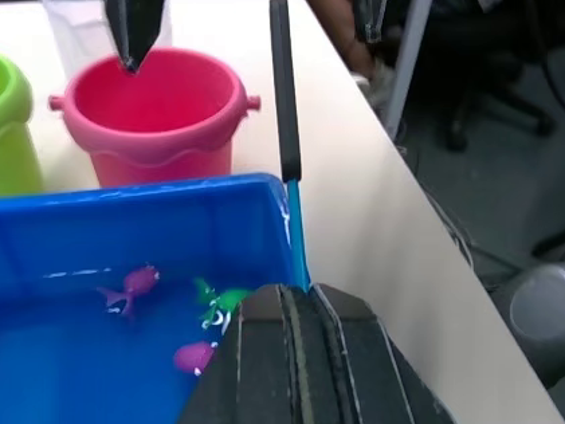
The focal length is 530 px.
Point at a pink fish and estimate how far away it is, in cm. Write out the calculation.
Pixel: (138, 283)
Opposite edges: (107, 305), (156, 281)
Size in pixels = sqrt((156 - 107)^2 + (305 - 281)^2) = 55 px
Real size ≈ 3.2 cm
Depth = focal length * real size / size in pixels = 530 * 3.2 / 55 = 30.8 cm
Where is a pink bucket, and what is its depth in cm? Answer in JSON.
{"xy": [165, 140], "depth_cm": 30.6}
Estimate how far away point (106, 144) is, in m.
0.309
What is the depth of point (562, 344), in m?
0.427
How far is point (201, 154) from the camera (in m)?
0.322
